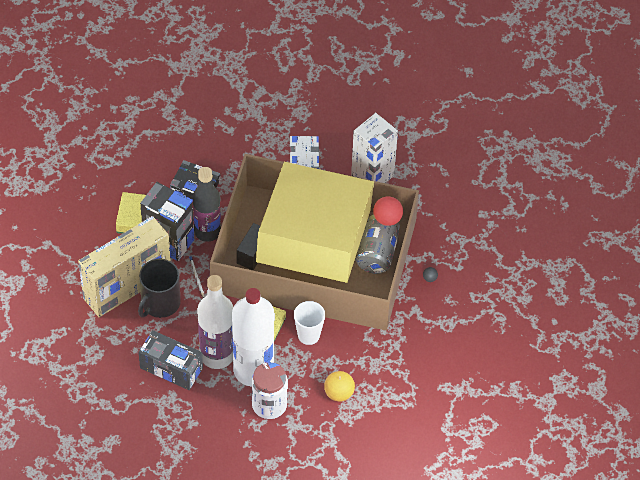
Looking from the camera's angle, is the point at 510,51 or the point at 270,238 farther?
the point at 510,51

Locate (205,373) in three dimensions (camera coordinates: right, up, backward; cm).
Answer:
(-24.8, -28.9, -494.4)

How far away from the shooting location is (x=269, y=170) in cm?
513.7

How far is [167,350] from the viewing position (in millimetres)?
4892

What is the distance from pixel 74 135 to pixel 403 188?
0.792 metres

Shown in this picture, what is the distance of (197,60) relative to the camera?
5403 millimetres

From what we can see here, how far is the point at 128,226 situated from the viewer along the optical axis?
510.5cm

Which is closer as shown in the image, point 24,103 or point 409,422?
point 409,422

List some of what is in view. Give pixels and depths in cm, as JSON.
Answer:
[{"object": "box", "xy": [314, 222], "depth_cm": 495.3}]

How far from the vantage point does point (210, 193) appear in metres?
4.992

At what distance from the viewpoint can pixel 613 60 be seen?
542.7 cm

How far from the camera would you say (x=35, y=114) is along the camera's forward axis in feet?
17.416

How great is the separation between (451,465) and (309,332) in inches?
16.55

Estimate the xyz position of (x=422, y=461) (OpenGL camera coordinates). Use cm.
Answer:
(21.7, -47.0, -483.8)

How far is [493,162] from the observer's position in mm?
5260

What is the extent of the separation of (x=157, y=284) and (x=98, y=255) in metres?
0.196

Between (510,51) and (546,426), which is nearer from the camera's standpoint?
(546,426)

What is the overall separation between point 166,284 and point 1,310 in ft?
1.203
